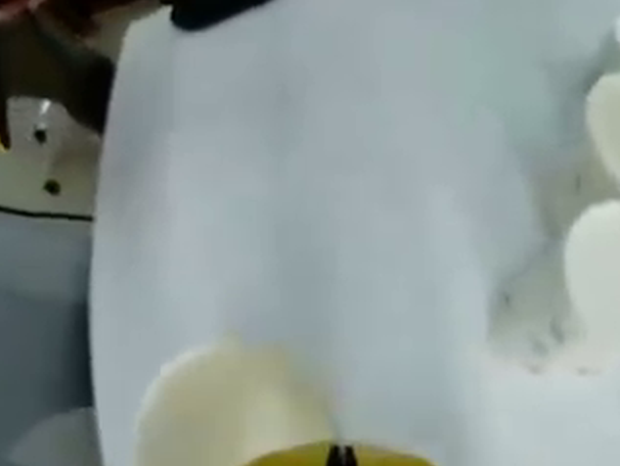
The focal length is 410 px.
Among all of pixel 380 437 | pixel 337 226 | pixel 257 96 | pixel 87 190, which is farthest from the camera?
pixel 87 190

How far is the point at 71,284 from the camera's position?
0.249 meters

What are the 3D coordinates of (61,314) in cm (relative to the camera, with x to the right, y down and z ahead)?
(-16.8, 5.1, 23.9)

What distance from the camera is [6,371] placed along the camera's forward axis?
19.6cm

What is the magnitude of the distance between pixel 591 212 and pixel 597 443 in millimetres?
125

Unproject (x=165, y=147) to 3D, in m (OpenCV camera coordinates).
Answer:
(-0.100, -0.060, 0.272)

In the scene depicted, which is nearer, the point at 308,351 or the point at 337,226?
the point at 308,351

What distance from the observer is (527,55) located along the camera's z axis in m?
0.246

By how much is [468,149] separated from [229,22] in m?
0.226

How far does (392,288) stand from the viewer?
0.667 ft

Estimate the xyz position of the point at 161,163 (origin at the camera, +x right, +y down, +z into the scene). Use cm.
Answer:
(-10.1, -4.8, 26.7)

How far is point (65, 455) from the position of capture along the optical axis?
7.98 inches

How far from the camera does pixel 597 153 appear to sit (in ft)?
0.428

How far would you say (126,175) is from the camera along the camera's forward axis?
27.0 centimetres

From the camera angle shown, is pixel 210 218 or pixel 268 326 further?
pixel 210 218

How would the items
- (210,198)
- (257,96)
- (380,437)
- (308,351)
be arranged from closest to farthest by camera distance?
(380,437)
(308,351)
(210,198)
(257,96)

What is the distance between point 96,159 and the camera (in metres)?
1.328

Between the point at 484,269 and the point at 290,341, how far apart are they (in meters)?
0.105

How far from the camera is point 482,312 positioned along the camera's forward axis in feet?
0.621

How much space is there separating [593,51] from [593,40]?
0.016 metres

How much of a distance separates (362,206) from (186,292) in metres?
0.109

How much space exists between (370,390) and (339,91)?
184mm

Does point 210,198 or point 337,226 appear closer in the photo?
point 337,226
